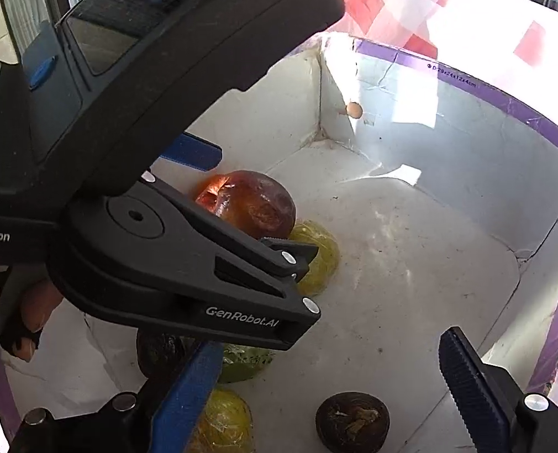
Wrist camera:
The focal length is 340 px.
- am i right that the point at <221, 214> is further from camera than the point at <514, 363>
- Yes
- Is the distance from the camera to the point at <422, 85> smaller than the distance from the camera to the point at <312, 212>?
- Yes
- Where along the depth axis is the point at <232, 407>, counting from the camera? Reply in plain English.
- It's about 17.4 centimeters away.
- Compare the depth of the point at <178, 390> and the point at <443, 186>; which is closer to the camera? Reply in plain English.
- That would be the point at <178, 390>.
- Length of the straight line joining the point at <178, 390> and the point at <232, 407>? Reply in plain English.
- Straight line: 11.1 centimeters.
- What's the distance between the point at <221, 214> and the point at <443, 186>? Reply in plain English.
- The distance is about 18.4 centimeters.
